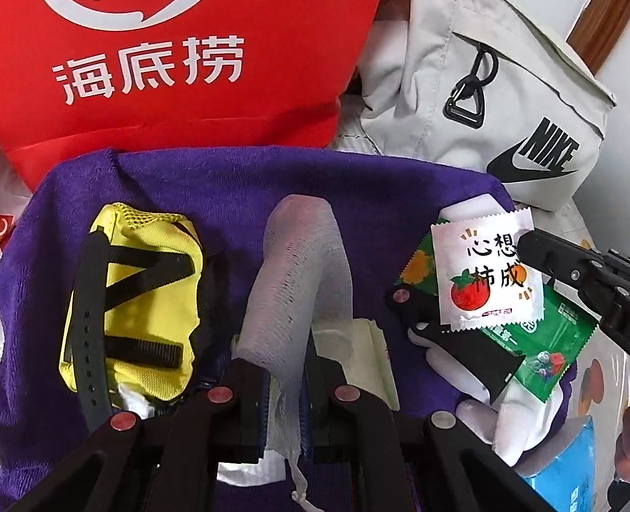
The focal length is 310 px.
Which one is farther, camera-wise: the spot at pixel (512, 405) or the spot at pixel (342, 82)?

It's the spot at pixel (342, 82).

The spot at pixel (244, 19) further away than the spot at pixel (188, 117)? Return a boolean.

False

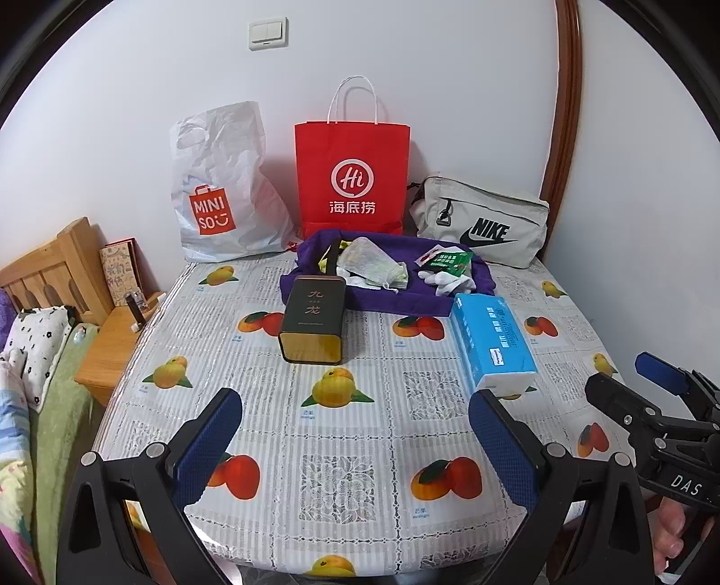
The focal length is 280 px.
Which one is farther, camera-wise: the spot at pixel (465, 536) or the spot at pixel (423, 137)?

It's the spot at pixel (423, 137).

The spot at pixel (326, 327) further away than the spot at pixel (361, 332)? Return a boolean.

False

